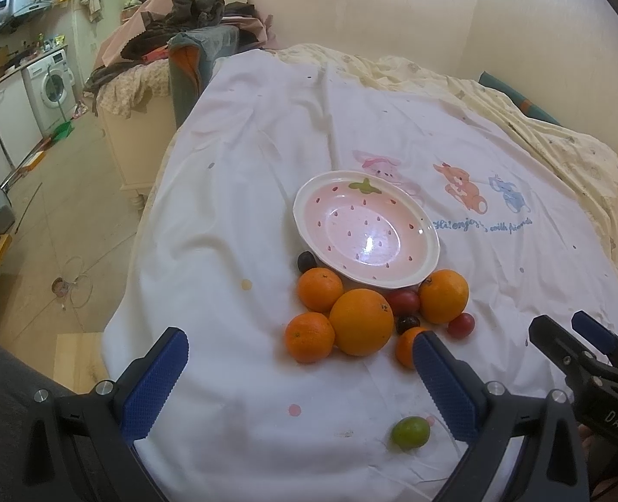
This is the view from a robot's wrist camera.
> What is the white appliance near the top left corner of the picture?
It is a front-loading washing machine.
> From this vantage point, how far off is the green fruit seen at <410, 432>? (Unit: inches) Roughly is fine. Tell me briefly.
Looks like 7 in.
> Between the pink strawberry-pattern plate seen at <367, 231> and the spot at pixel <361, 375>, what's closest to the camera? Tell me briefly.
It's the spot at pixel <361, 375>.
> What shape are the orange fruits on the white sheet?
They are round.
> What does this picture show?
A robot's gripper fingers are over a white sheet holding a pink strawberry-patterned dish and a group of fruits, with a washing machine and a pile of clothes in the background.
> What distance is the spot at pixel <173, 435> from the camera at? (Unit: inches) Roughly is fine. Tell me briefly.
Approximately 6 in.
